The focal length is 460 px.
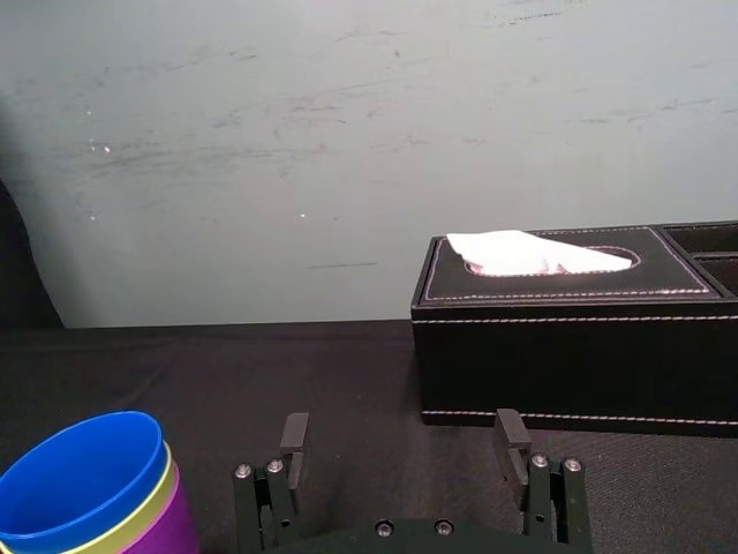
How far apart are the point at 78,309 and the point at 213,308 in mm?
309

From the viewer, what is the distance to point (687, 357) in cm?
25.6

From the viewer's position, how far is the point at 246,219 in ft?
2.432

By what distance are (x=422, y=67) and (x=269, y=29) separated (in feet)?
0.701

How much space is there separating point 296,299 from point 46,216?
19.27 inches

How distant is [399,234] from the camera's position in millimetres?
696

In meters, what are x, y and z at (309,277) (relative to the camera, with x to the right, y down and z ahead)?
(-0.107, -0.011, 0.764)

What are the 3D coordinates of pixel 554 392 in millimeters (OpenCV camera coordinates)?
(115, 69, 287)

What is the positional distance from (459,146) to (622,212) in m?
0.239

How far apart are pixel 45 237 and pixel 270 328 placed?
2.081 ft

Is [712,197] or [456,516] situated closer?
[456,516]

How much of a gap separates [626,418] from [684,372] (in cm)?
4.6

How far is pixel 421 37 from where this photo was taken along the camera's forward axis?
22.51 inches

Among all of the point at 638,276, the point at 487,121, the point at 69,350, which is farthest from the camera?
the point at 487,121

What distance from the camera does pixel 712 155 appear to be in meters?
0.560

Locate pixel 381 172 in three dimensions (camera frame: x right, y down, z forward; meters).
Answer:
(0.011, -0.162, 0.660)

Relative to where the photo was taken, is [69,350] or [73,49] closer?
[69,350]

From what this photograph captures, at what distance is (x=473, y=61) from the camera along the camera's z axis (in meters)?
0.571

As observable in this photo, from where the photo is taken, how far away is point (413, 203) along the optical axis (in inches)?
26.40

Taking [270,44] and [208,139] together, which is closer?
[270,44]

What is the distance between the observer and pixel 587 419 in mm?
291

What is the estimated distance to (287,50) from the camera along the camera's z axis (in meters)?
0.613

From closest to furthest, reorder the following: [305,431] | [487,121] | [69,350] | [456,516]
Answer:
[305,431], [456,516], [69,350], [487,121]
